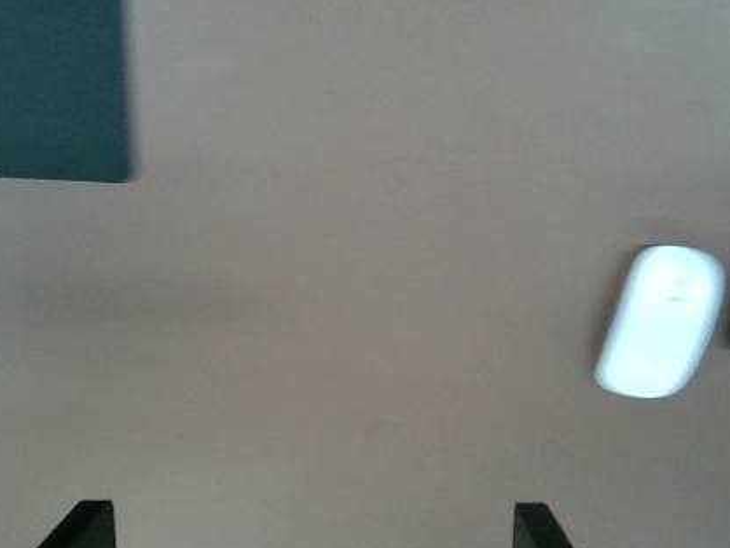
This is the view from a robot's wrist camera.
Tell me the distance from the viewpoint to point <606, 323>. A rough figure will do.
approximately 48 cm
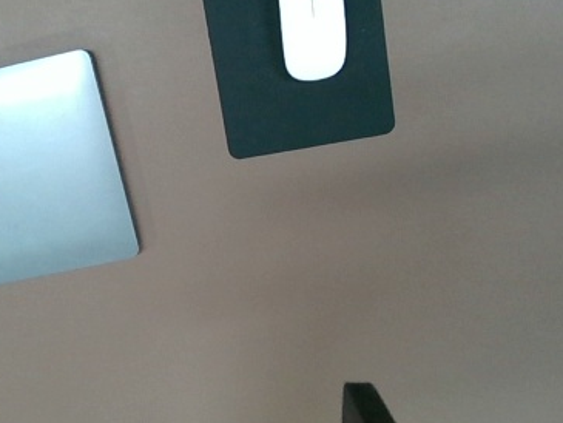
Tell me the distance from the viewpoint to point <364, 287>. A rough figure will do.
approximately 65 cm
